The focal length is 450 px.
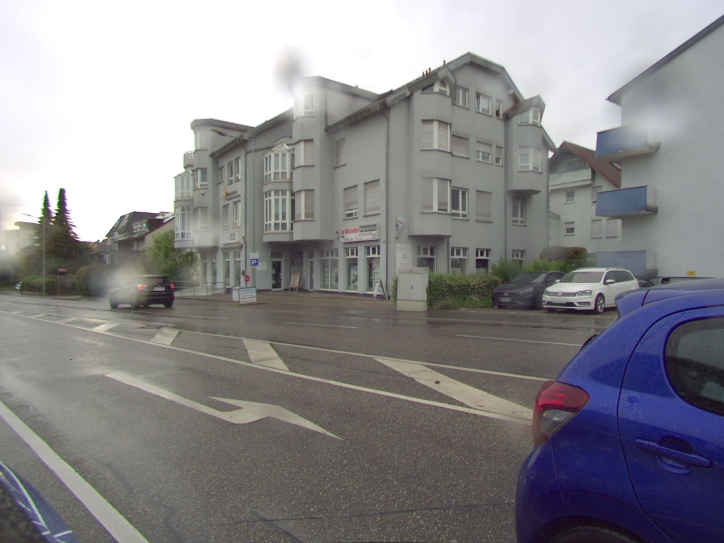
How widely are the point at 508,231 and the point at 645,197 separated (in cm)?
938

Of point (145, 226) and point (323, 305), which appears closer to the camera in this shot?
point (323, 305)

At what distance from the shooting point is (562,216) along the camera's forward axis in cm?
3937

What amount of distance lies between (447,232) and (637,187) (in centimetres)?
844

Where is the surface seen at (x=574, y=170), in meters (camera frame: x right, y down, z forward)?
(19.01, -8.76, 39.44)

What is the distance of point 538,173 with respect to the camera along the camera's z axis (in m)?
26.8

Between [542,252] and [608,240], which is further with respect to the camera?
[608,240]

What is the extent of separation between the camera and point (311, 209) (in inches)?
1019

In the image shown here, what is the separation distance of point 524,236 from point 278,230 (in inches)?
603

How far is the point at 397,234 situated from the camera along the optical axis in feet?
72.3

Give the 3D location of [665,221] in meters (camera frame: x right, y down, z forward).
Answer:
(12.92, -2.07, 18.61)

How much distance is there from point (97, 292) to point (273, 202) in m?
22.3

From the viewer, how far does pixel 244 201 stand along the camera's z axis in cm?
2928

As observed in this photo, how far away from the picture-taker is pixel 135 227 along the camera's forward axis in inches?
2585

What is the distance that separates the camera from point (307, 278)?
29.2m

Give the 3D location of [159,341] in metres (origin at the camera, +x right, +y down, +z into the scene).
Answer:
(-4.71, 1.58, 10.76)

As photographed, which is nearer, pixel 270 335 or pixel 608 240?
pixel 270 335

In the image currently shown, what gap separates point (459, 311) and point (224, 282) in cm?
2127

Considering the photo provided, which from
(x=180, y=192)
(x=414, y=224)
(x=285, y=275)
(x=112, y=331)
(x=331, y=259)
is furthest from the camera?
(x=180, y=192)

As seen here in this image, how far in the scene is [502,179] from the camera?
26.8 meters

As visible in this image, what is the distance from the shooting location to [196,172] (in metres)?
34.1

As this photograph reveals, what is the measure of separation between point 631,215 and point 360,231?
12.8 metres

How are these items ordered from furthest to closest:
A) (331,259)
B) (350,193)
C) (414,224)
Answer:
(331,259) > (350,193) > (414,224)
